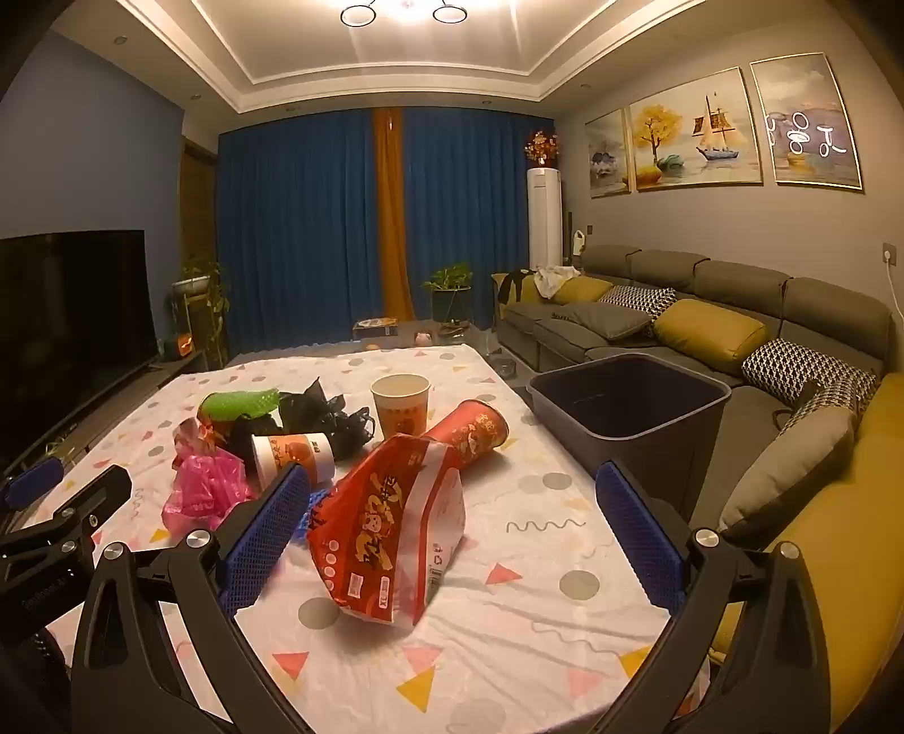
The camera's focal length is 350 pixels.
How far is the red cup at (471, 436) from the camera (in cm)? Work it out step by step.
Physical size: about 6.2 cm
Edges: (451, 411), (486, 454)
Size in the image = sqrt((486 - 451)^2 + (454 - 411)^2) = 55 px
Depth = focal length * physical size / size in the image = 350 * 6.2 / 55 = 39.5 cm
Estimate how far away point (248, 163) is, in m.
2.676
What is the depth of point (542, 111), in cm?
292.9
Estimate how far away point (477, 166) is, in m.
3.187
